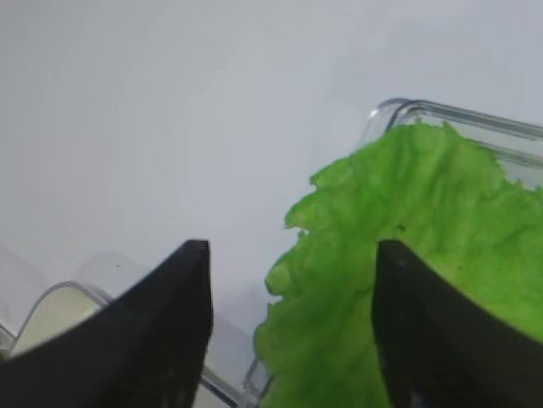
[request] depth from camera for the surface at (178, 231)
[reply] In this image, the depth of the surface at (178, 231) is roughly 0.314 meters.
[request] Work out how far the surface at (102, 27) is from the camera's viewpoint.
[reply] Along the camera's viewing axis, the surface at (102, 27) is 0.432 meters out.
[request] Would the surface at (205, 321) be more than 0.08 meters from the camera in this shot? (Y/N)
[reply] Y
[request] How far apart, point to point, are the surface at (205, 321) and the surface at (178, 231)?
[reply] The estimated distance from the surface at (178, 231) to the surface at (205, 321) is 0.201 meters.
[request] For this image, determine the depth of the surface at (367, 63).
[reply] The surface at (367, 63) appears at a camera distance of 0.280 meters.
[request] How far back from the lens is the surface at (81, 55)?
[reply] The picture puts the surface at (81, 55) at a depth of 0.435 meters.
